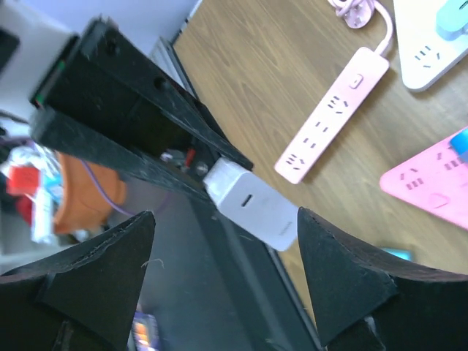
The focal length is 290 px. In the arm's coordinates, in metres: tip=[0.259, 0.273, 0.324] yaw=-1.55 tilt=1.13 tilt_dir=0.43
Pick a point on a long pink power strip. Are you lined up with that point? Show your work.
Long pink power strip: at (431, 180)
Going straight down, the gripper lands at: (256, 213)
Error right in the picture ≈ 0.060 m
Error up in the picture ≈ 0.029 m
Picture right, in the arm's axes = (cos(yaw), sin(yaw)) = (cos(-1.55), sin(-1.55)) = (0.021, -1.000)
Picture up, in the arm's axes = (-sin(yaw), cos(yaw)) = (1.000, 0.021)
Move = error right * picture right + error up * picture up = 0.060 * (0.021, -1.000) + 0.029 * (1.000, 0.021) = (0.030, -0.059) m
Target = tip + move = (0.259, 0.273) + (0.030, -0.059) = (0.289, 0.214) m
Length of the move = sqrt(0.030^2 + (-0.059)^2) = 0.066 m
Lined up (within 0.02 m)? 0.066 >= 0.02, so no
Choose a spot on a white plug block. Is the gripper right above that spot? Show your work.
White plug block: at (243, 197)
Going straight down, the gripper lands at: (256, 213)
Error right in the picture ≈ -0.005 m
Error up in the picture ≈ 0.009 m
Picture right, in the arm's axes = (cos(yaw), sin(yaw)) = (cos(-1.55), sin(-1.55)) = (0.021, -1.000)
Picture up, in the arm's axes = (-sin(yaw), cos(yaw)) = (1.000, 0.021)
Move = error right * picture right + error up * picture up = -0.005 * (0.021, -1.000) + 0.009 * (1.000, 0.021) = (0.009, 0.005) m
Target = tip + move = (0.259, 0.273) + (0.009, 0.005) = (0.268, 0.278) m
Length of the move = sqrt(0.009^2 + 0.005^2) = 0.010 m
Lined up (within 0.02 m)? 0.010 < 0.02, so yes
